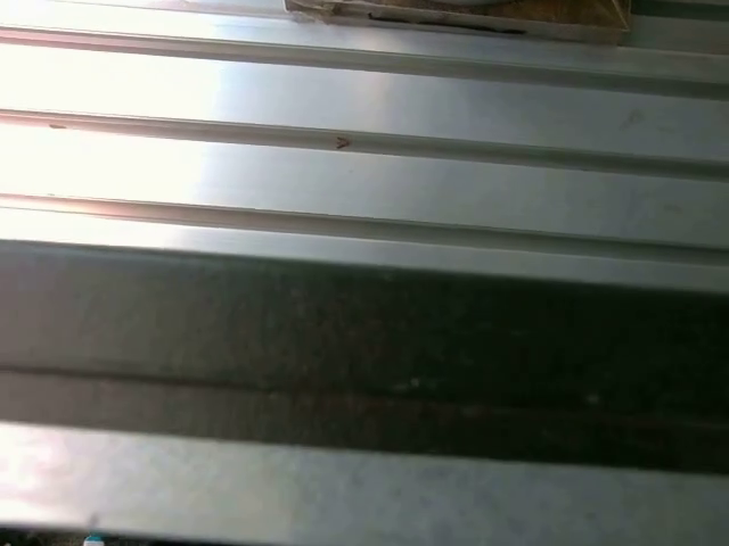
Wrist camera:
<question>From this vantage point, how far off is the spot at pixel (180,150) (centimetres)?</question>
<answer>Its depth is about 20.7 centimetres.</answer>
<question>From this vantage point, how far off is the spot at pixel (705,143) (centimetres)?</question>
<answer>Its depth is about 20.6 centimetres.</answer>
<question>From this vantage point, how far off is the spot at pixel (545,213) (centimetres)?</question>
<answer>Its depth is about 20.3 centimetres.</answer>
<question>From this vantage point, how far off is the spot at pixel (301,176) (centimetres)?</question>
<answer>Its depth is about 20.6 centimetres.</answer>
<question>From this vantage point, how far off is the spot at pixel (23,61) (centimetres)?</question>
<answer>Its depth is about 21.0 centimetres.</answer>
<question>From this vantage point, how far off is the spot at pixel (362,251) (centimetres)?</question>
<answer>Its depth is about 20.3 centimetres.</answer>
